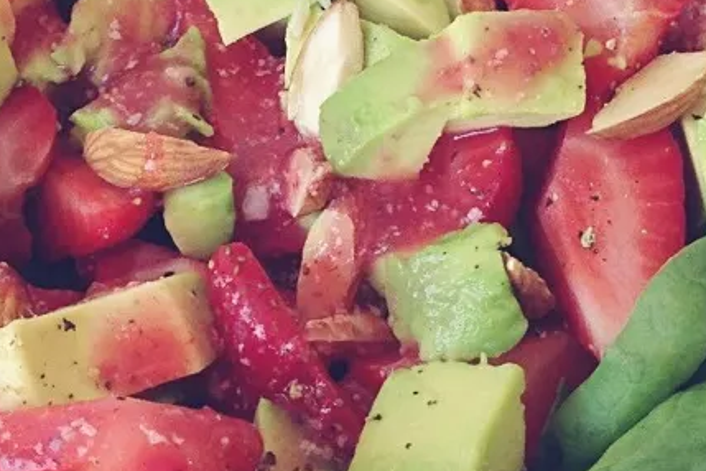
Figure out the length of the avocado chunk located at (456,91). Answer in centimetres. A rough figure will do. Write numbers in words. three centimetres
